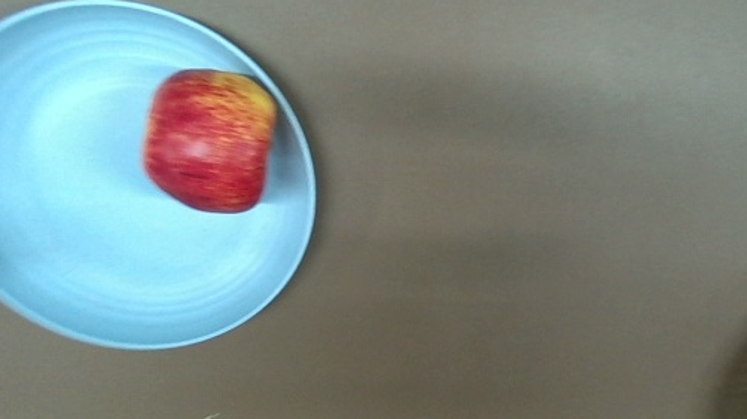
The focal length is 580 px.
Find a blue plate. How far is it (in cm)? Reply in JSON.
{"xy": [52, 256], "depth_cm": 34.3}
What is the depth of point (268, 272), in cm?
36.8
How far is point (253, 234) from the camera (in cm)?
36.5
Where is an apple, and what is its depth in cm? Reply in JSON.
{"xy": [210, 138], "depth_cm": 27.7}
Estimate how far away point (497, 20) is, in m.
0.362
